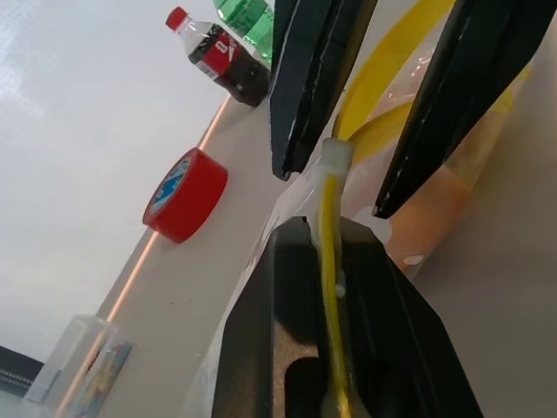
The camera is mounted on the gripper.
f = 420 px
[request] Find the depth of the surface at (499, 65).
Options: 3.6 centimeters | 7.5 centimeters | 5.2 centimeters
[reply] 7.5 centimeters
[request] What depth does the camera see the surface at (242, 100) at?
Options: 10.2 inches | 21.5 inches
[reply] 21.5 inches
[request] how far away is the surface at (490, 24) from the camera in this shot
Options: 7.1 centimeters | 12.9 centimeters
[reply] 7.1 centimeters
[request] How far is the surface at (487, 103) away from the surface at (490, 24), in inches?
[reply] 0.6 inches
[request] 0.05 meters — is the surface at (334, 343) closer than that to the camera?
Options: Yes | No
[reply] No
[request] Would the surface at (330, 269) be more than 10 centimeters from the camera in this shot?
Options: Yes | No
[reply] No
